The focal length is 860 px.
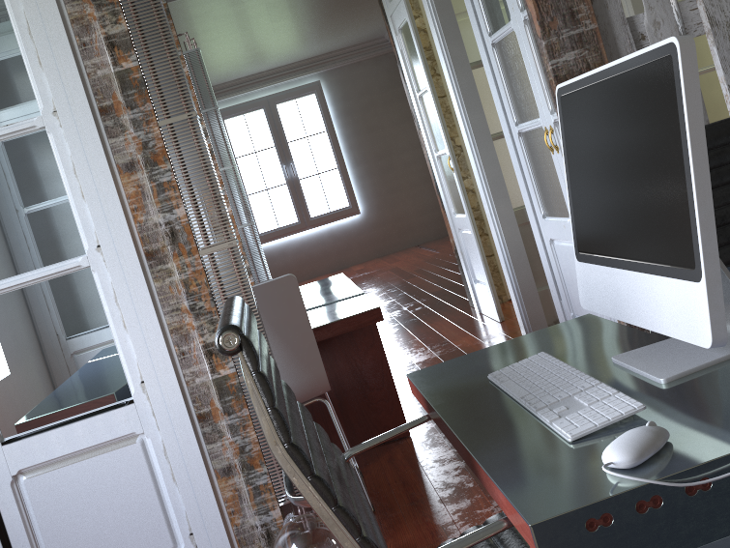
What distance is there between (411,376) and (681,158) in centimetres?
83

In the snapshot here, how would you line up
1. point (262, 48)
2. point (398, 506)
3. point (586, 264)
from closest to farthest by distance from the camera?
point (586, 264)
point (398, 506)
point (262, 48)

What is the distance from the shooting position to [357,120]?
40.1 ft

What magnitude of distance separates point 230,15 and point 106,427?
6154 millimetres

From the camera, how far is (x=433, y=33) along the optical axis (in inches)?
190

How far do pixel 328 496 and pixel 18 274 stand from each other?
67.6 inches

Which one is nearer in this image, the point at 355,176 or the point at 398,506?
the point at 398,506

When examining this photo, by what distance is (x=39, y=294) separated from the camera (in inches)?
100

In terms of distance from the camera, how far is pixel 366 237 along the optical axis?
40.6 feet

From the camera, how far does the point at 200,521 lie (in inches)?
104

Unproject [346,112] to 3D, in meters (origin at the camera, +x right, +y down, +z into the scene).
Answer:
(-0.26, -2.32, 12.19)

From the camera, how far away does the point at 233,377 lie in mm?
2597

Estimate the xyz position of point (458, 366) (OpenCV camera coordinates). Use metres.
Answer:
(0.19, 0.19, 1.76)

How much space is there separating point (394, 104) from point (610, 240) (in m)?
11.1

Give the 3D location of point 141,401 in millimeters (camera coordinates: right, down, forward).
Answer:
(-669, 380, 2593)

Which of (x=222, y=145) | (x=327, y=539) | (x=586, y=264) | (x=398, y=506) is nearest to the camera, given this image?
(x=586, y=264)

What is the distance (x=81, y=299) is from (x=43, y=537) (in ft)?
2.36

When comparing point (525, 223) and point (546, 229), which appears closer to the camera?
point (546, 229)

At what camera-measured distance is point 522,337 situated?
6.03 ft

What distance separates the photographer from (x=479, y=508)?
114 inches

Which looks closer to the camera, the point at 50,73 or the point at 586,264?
the point at 586,264

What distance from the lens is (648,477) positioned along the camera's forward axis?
999 millimetres

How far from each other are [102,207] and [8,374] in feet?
1.87
